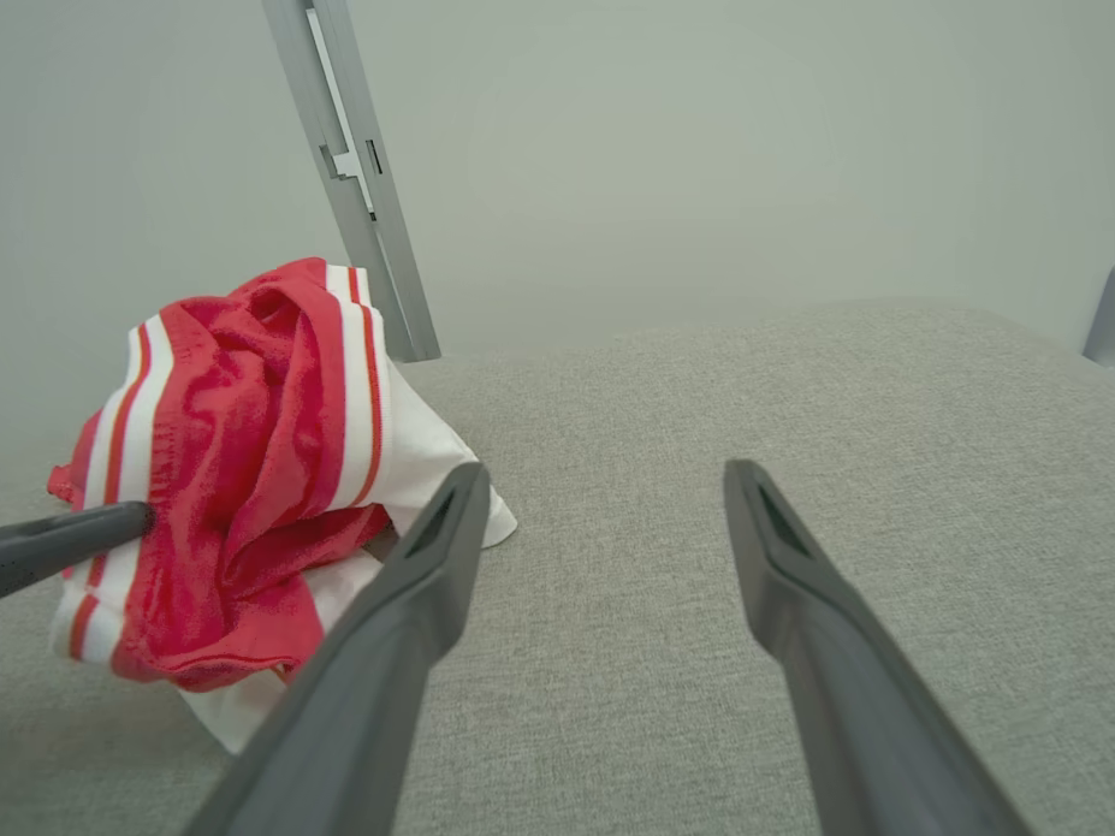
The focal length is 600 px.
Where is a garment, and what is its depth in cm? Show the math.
Position in the image: (247, 469)
Opposite edges: (87, 662), (375, 307)
Size in the image = sqrt((375 - 87)^2 + (662 - 307)^2) = 457 px
Real size: about 14.6 cm
Depth = focal length * real size / size in the image = 600 * 14.6 / 457 = 19.2 cm
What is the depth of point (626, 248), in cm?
73.3
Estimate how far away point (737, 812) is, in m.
0.172
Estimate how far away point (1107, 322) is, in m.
0.834
